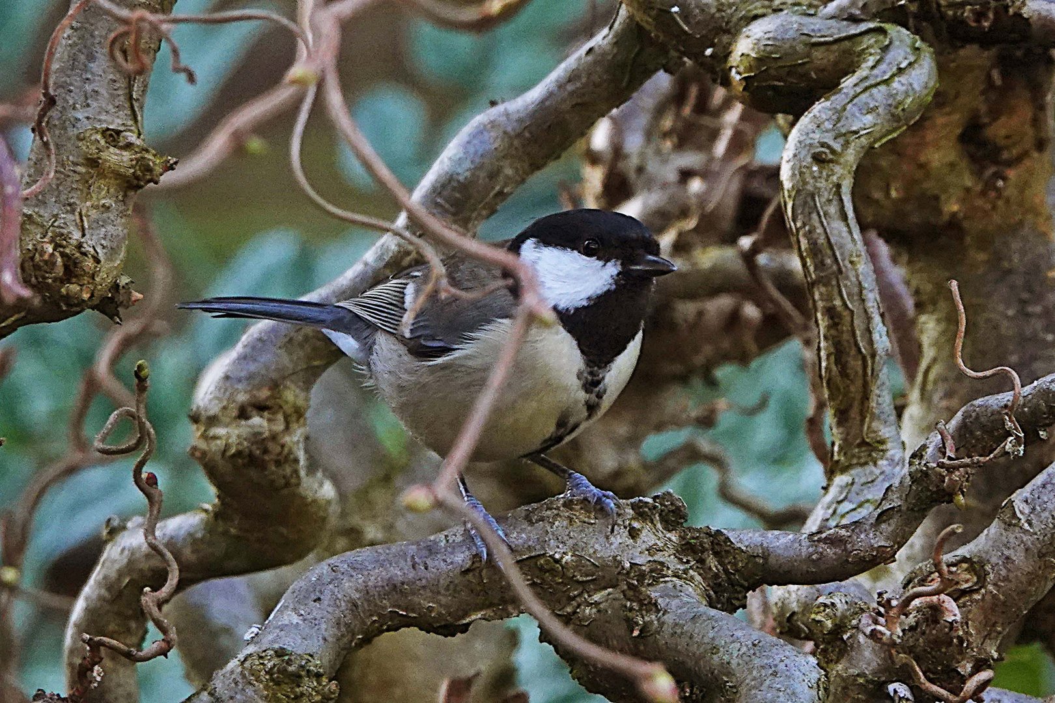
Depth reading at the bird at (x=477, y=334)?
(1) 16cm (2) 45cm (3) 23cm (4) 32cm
(2)
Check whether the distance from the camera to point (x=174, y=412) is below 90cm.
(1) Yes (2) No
(1)
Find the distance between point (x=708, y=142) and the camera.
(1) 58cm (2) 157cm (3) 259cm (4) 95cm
(1)
